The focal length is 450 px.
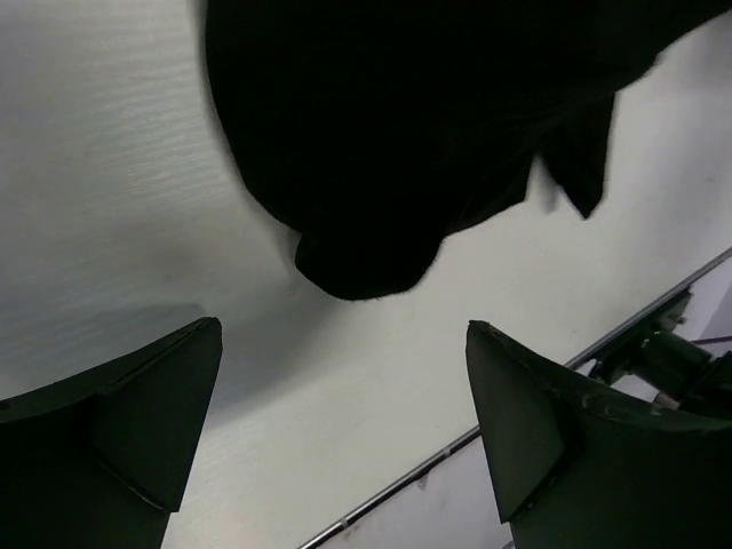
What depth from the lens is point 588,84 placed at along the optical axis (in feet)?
0.443

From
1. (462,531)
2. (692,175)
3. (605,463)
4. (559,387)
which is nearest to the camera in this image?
(605,463)

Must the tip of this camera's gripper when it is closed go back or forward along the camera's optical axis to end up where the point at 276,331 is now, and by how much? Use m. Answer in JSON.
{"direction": "forward", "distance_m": 0.035}

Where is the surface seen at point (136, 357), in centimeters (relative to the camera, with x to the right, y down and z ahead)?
(-5.2, 1.9, 10.6)

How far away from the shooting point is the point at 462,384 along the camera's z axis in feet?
1.017

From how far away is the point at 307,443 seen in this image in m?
0.236

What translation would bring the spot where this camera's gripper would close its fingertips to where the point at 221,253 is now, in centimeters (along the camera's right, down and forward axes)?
(-4.1, -2.5, 0.3)

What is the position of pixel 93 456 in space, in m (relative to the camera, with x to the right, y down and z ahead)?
(-0.048, 0.032, 0.080)

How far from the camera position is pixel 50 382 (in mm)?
139

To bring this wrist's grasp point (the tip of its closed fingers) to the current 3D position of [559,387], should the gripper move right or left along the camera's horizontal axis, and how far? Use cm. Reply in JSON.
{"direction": "right", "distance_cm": 4.5}

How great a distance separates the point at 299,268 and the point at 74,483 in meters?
0.104

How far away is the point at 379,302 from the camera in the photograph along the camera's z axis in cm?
21.5

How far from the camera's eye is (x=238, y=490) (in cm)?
22.2

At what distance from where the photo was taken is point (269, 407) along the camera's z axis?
0.674ft

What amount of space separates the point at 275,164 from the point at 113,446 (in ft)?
0.290

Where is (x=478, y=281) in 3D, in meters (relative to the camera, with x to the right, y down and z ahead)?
(0.069, 0.002, 0.257)

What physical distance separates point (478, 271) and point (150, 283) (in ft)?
0.567

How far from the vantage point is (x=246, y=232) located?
15.5 cm

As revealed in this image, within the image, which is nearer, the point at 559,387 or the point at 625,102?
the point at 559,387

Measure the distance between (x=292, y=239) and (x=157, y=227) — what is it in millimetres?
48

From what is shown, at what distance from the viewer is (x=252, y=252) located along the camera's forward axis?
0.160 metres

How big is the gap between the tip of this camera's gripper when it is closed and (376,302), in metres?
0.066

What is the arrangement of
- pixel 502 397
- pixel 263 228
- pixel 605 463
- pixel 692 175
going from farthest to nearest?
pixel 692 175 > pixel 263 228 > pixel 502 397 > pixel 605 463

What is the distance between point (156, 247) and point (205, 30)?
64 millimetres

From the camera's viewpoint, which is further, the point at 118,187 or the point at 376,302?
the point at 376,302

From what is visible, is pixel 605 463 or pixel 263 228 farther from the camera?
pixel 263 228
